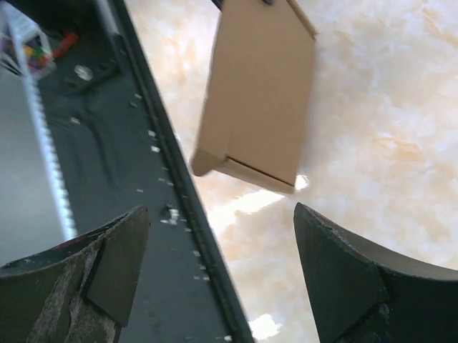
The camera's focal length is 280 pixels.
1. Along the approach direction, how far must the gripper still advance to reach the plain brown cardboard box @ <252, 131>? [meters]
0.050 meters or so.
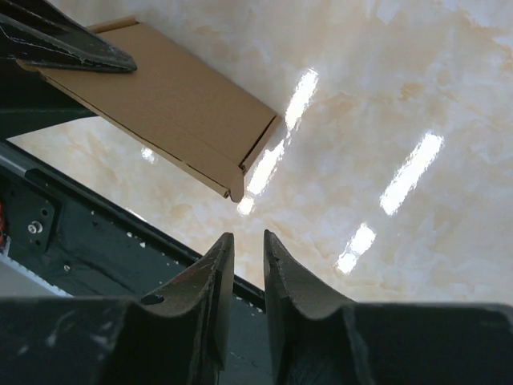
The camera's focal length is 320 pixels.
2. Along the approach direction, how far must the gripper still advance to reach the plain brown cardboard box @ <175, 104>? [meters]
0.082 meters or so.
